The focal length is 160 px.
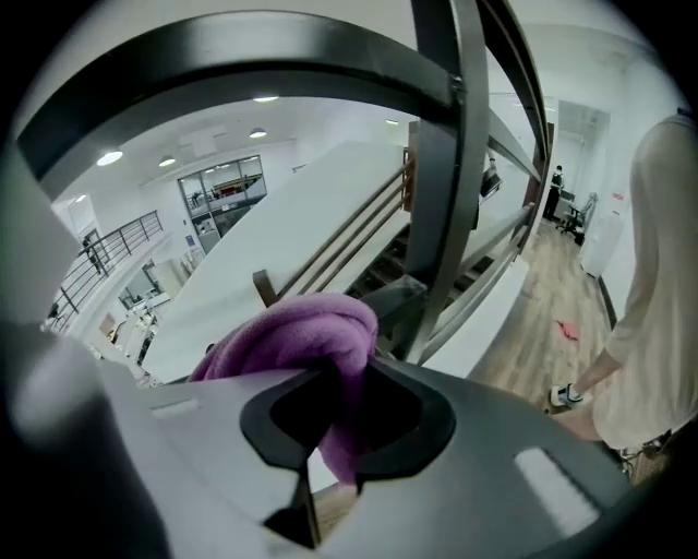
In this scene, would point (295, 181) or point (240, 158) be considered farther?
point (240, 158)

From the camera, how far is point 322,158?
129.9cm

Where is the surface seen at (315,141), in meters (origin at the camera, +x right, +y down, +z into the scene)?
(-1.059, -3.731, 3.888)

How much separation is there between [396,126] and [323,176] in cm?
269.9

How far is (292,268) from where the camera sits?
1645mm

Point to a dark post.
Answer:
(436, 186)

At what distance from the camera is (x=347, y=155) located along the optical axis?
1392 millimetres

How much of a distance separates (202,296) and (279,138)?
22.061 ft

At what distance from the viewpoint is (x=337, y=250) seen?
5.931ft

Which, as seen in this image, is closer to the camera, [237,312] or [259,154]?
[237,312]

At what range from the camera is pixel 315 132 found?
369.6cm

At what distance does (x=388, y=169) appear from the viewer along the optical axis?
167.5 cm

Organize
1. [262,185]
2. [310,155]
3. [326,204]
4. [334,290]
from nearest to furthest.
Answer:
[326,204], [334,290], [310,155], [262,185]

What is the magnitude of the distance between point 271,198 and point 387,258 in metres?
1.403

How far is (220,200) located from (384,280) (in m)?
7.425

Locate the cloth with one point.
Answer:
(300, 333)

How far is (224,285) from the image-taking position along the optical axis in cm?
134.5

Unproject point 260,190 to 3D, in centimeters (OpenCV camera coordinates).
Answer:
(-396.7, -351.8, 606.5)

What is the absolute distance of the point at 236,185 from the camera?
17.873ft
